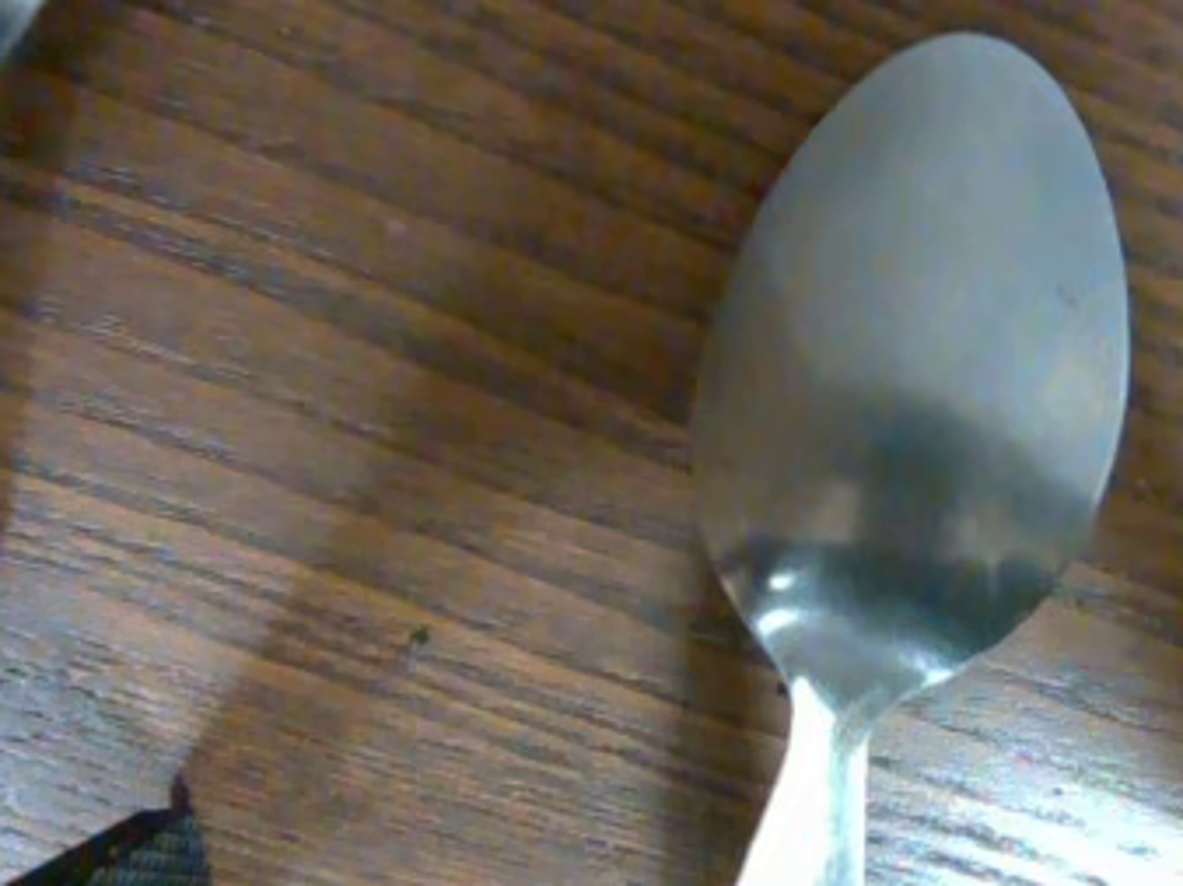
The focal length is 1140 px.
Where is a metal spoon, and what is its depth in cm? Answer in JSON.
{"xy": [911, 376], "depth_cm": 7.5}
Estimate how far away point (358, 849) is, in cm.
9.7
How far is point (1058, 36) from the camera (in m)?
0.079
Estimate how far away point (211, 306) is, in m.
0.083
